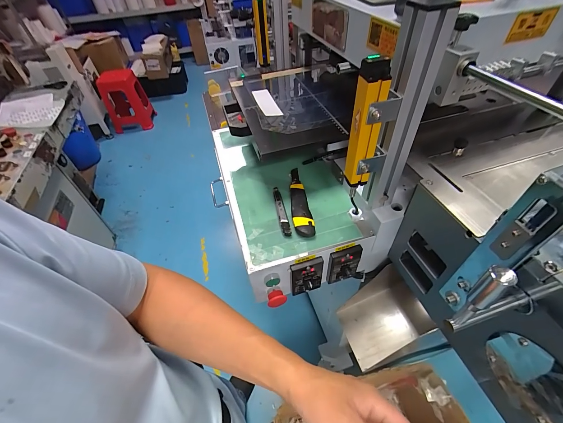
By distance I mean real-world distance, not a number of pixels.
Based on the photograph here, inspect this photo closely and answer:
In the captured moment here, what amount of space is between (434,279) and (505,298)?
14.4cm

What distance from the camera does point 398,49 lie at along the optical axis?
32.1 centimetres

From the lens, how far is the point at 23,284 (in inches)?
7.36

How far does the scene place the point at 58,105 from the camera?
3.967 ft

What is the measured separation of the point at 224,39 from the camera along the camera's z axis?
203.4 centimetres

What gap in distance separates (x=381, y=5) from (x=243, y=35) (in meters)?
2.03

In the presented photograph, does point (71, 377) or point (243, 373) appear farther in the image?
point (243, 373)

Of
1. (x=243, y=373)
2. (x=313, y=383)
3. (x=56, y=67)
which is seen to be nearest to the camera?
(x=313, y=383)

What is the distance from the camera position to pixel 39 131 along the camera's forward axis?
1061 mm

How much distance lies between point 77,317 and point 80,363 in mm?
37

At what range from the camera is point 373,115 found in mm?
343

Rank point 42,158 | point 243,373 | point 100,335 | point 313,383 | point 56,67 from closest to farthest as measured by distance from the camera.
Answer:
point 100,335
point 313,383
point 243,373
point 42,158
point 56,67

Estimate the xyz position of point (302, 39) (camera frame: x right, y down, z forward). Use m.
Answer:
(0.056, -0.449, 0.690)

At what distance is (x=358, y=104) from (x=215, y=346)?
1.129 ft

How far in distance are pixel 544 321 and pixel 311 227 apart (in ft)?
1.09

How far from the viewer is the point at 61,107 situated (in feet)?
3.94

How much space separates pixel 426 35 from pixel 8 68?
6.460 feet

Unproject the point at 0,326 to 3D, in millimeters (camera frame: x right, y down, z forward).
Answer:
(-173, 70, 163)

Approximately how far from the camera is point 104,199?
6.837 feet

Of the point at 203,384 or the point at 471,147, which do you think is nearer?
the point at 203,384

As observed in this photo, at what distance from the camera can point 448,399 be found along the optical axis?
75.6 cm

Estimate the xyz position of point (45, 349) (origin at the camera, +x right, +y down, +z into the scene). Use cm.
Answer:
(-16.0, 9.3, 18.0)

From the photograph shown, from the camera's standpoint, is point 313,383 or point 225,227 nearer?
point 313,383
